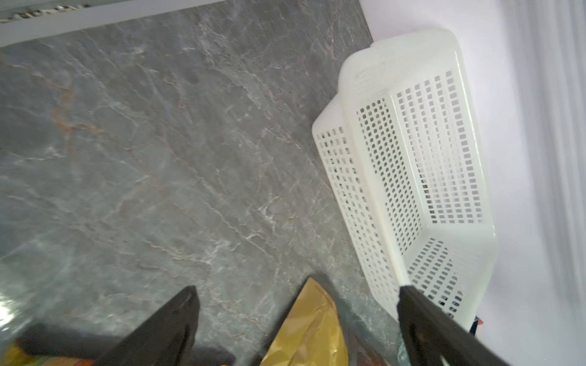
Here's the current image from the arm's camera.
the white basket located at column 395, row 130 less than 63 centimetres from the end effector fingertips yep
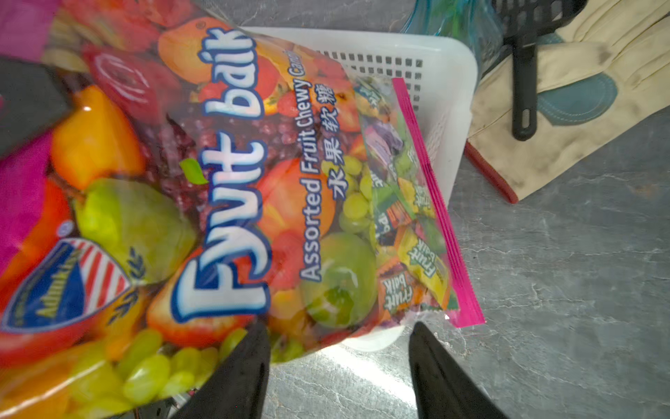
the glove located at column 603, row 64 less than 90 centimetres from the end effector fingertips yep
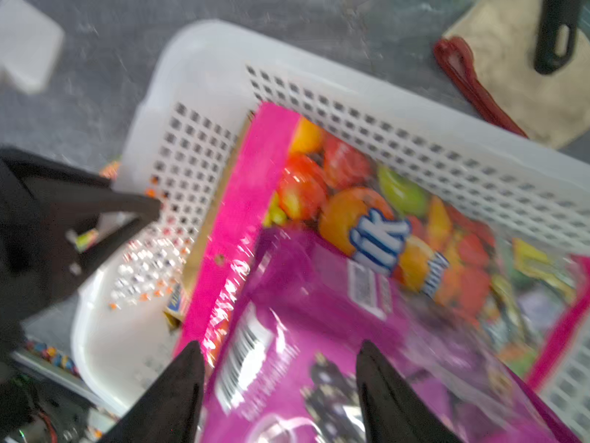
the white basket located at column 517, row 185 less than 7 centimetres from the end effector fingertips nope
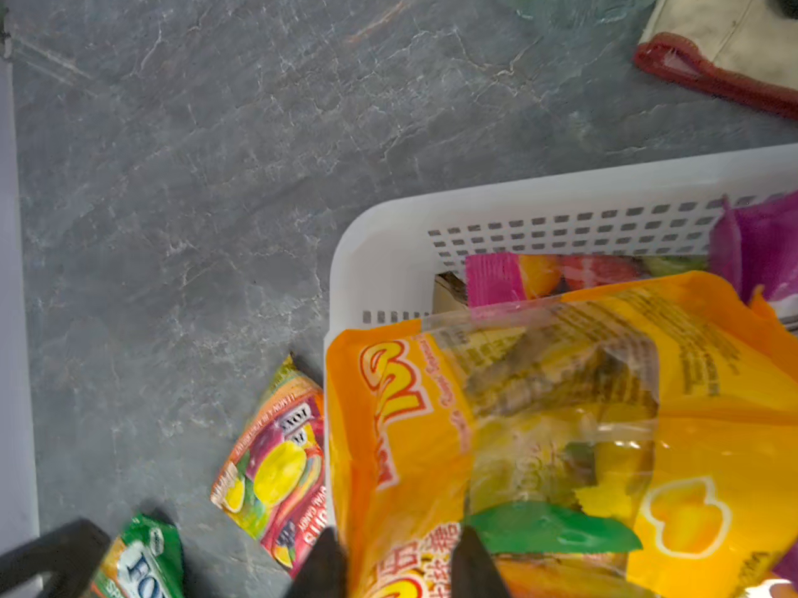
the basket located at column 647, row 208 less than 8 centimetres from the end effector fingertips nope
